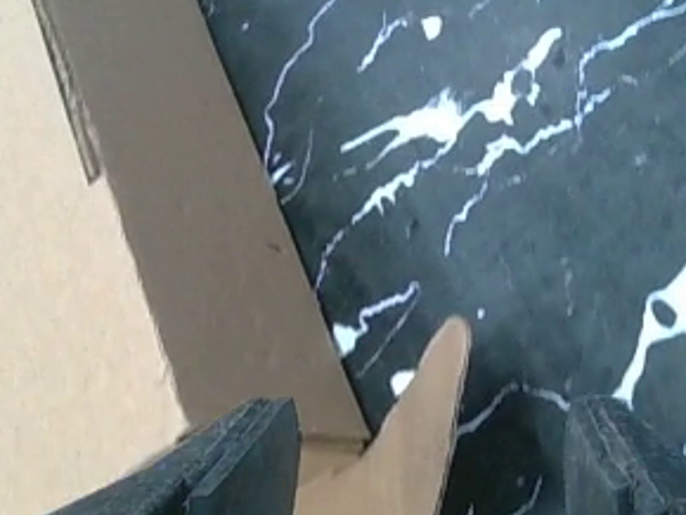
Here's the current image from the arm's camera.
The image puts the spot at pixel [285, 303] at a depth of 23 cm.
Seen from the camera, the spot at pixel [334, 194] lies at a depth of 25 cm.
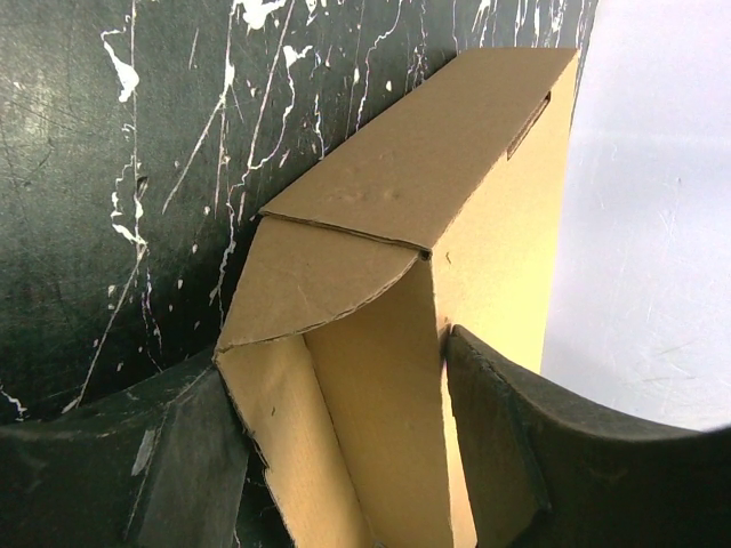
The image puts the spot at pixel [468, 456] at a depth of 11 cm.
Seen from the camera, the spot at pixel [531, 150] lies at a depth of 18 cm.
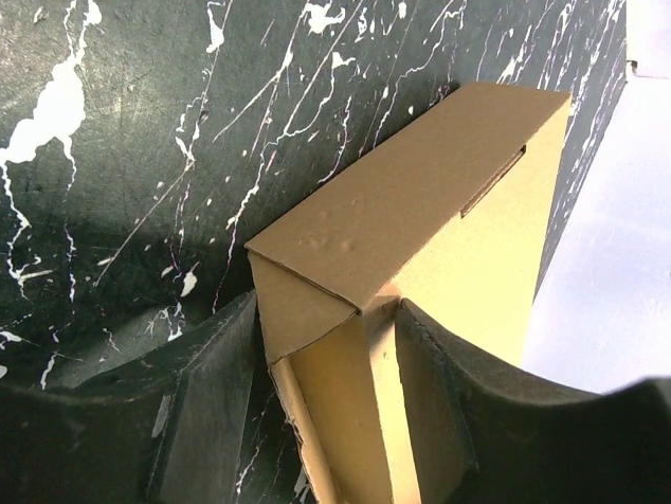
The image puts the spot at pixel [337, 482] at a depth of 22 cm.
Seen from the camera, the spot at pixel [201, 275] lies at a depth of 15 cm.
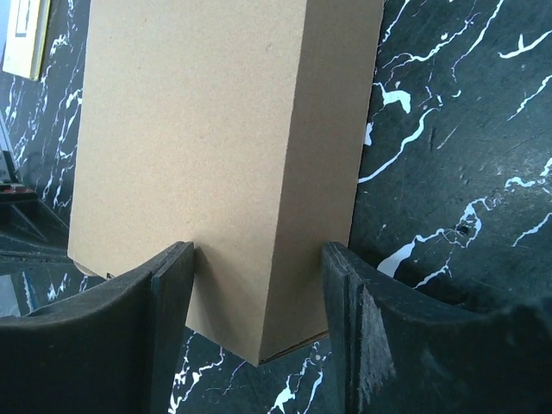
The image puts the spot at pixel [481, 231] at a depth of 13 cm.
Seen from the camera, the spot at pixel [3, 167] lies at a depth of 56 cm.
